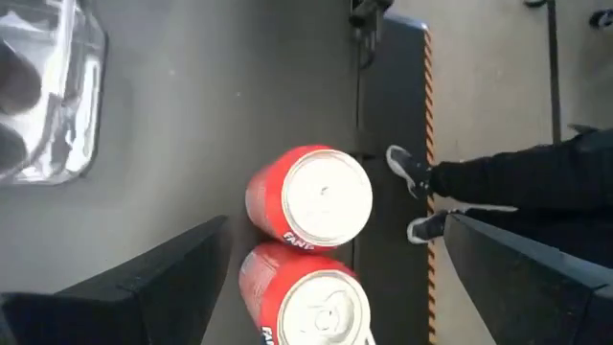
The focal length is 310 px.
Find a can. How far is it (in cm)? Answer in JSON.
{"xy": [309, 192], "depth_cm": 16.8}
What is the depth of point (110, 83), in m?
0.253
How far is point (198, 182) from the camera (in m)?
0.270
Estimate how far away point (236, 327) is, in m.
0.271
